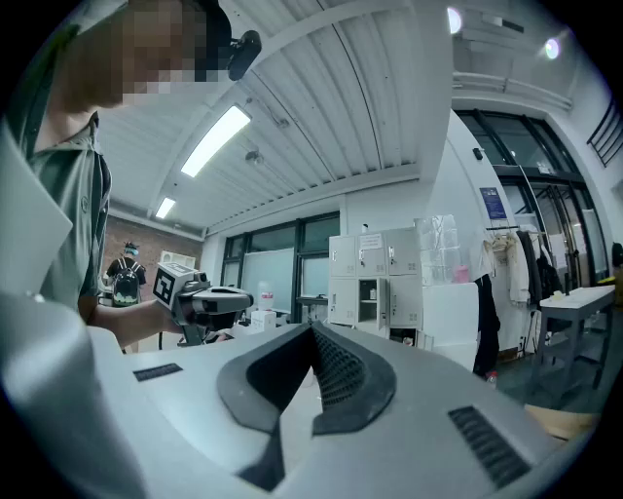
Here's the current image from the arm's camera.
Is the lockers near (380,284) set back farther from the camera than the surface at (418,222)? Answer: No
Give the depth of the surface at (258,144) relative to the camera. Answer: The surface at (258,144) sits about 150.3 cm away.
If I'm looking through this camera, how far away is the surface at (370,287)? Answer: Somewhere near 147.2 cm.
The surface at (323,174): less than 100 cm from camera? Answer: No
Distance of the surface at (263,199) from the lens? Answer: Close to 270.7 cm.
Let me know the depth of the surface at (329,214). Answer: Around 260.9 cm.
